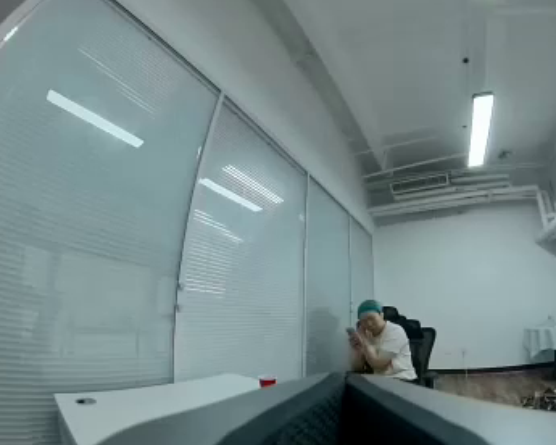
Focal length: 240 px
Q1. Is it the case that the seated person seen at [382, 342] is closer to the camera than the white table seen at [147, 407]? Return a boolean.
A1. false

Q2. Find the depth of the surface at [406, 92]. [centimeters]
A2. 233.0 centimeters

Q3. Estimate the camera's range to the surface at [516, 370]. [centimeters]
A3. 187.3 centimeters

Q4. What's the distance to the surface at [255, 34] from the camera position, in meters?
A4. 1.863 meters

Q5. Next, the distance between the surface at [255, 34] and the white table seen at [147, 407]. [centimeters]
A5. 248.5 centimeters

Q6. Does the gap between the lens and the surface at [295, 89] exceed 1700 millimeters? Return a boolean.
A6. true

